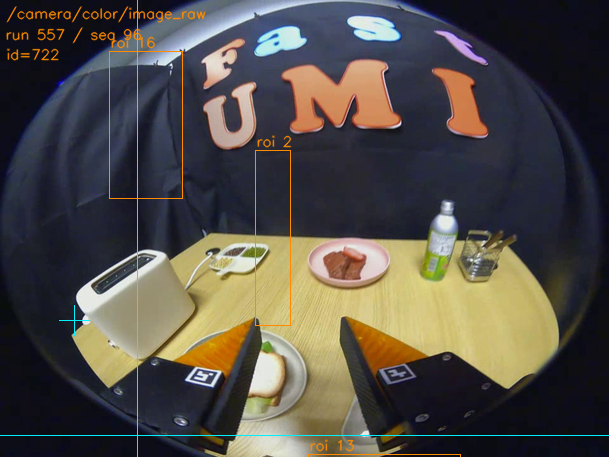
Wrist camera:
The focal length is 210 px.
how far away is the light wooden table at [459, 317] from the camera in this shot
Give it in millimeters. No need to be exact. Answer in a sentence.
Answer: The picture puts the light wooden table at [459, 317] at a depth of 257 mm.
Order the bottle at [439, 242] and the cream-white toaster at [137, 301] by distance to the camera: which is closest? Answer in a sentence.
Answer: Of the bottle at [439, 242] and the cream-white toaster at [137, 301], the camera is closer to the cream-white toaster.
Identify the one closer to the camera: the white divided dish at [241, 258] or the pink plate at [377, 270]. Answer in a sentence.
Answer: For the white divided dish at [241, 258] versus the pink plate at [377, 270], closer to the camera is the pink plate.
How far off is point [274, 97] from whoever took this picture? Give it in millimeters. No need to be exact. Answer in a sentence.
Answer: The distance between the lens and point [274, 97] is 596 mm.
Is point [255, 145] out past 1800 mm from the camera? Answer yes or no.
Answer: No
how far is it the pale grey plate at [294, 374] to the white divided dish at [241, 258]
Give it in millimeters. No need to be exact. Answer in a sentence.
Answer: distance from the pale grey plate at [294, 374] to the white divided dish at [241, 258] is roughly 401 mm
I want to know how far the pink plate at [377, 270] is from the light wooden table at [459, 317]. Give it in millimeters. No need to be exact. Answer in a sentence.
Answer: A string stretched from the pink plate at [377, 270] to the light wooden table at [459, 317] would measure 222 mm.
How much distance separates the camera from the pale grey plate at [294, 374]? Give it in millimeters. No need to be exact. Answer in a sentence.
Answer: The depth at the pale grey plate at [294, 374] is 208 mm.
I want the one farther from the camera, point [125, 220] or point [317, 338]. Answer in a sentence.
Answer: Of point [125, 220] and point [317, 338], the camera is farther from point [125, 220].
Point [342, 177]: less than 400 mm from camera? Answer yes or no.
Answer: No
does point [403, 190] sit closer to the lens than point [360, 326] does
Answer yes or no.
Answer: No
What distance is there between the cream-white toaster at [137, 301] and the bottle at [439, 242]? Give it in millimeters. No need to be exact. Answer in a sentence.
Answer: The Euclidean distance from the cream-white toaster at [137, 301] to the bottle at [439, 242] measures 529 mm.
